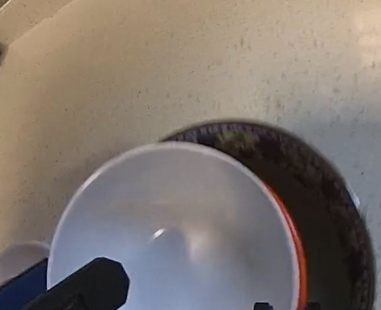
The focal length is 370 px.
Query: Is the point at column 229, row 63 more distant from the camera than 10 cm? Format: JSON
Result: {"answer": true}
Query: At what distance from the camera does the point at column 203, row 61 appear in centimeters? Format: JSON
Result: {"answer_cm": 28.0}
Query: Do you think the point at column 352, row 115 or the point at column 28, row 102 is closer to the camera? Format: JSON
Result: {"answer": "point at column 352, row 115"}
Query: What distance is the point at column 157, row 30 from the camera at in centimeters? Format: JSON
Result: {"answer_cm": 32.9}
